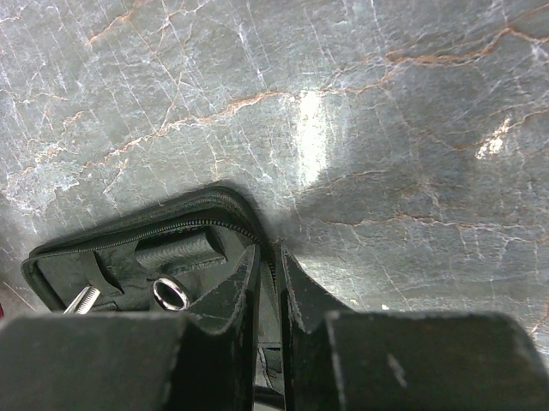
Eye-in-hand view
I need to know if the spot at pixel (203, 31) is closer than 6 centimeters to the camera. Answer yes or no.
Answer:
No.
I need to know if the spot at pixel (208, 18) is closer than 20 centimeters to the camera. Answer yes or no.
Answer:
Yes.
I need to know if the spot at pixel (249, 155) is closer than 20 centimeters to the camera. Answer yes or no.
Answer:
Yes.
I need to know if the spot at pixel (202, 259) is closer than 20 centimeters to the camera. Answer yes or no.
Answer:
Yes.
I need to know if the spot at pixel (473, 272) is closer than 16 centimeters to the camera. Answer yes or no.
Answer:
Yes.
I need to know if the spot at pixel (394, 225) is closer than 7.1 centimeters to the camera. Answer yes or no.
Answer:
No.
